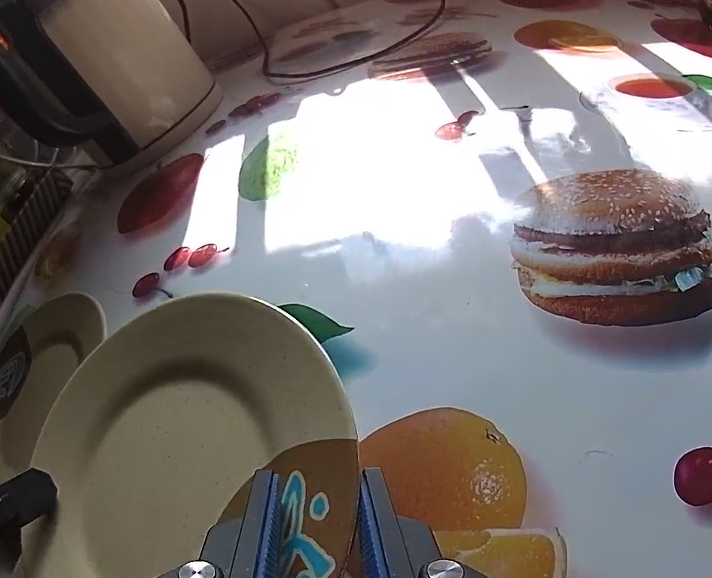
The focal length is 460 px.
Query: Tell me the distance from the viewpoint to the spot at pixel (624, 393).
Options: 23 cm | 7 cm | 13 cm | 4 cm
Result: 13 cm
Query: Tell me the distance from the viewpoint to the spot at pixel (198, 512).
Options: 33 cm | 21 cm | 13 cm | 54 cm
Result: 13 cm
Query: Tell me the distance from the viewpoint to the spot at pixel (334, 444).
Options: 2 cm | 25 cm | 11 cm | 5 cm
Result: 11 cm
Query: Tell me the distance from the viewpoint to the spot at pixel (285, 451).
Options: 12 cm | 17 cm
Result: 12 cm
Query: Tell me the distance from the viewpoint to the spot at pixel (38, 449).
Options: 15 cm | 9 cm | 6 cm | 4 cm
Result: 15 cm
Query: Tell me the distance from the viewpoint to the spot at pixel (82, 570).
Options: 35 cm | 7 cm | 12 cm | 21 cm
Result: 12 cm
